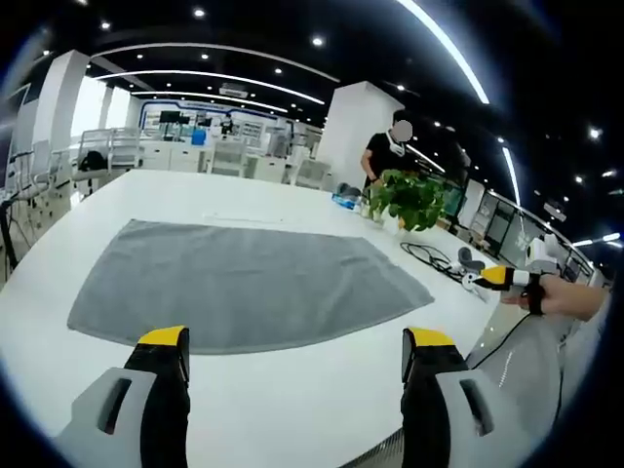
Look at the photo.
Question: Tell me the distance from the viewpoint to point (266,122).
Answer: Roughly 224.4 in from the viewpoint.

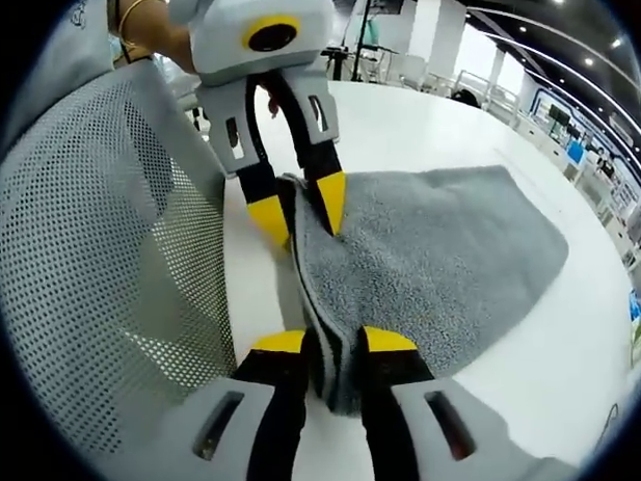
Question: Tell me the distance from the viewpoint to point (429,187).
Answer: Roughly 7.9 in from the viewpoint.

